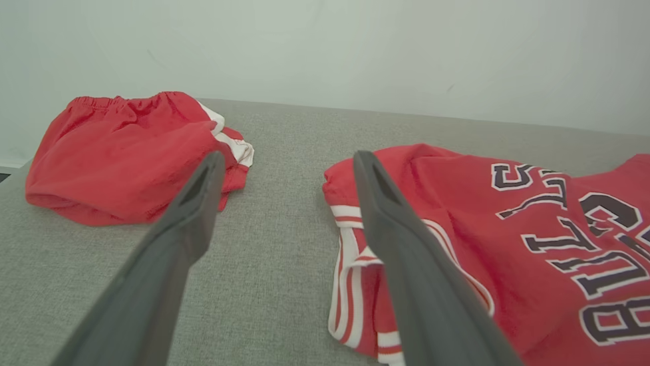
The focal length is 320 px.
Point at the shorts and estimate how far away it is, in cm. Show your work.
Location: (119, 156)
Edges: (30, 165), (253, 151)
Size in pixels = sqrt((253 - 30)**2 + (165 - 151)**2) = 223 px
Physical size ~ 21.3 cm
Distance from the camera = focal length * physical size / size in pixels = 320 * 21.3 / 223 = 30.6 cm
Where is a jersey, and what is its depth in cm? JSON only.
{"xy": [557, 232], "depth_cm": 20.7}
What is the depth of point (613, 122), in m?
0.626
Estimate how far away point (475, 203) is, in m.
0.233
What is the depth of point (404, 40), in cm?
58.1
